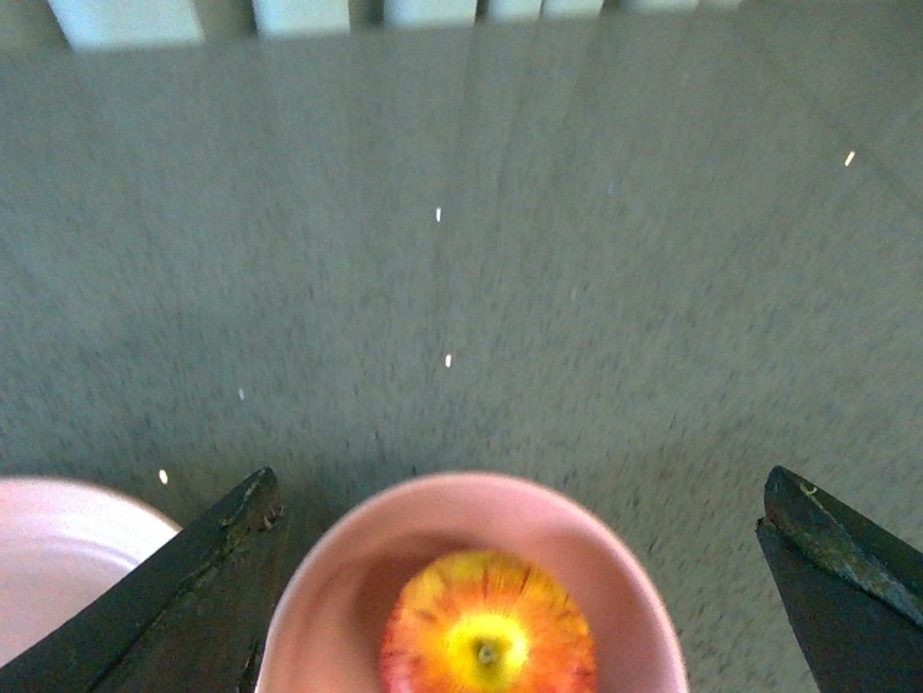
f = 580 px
Query: Measure the sideways offset of the apple near (488, 647) from the jaws. Use mm.
Result: left: 1
Query: the depth at the apple near (488, 647)? Use mm. Just the number.
Result: 168
Query: If I want the jaws centered on the apple near (488, 647) vertically in the wrist view, how far up or down do I go? Use mm.
Result: down: 89
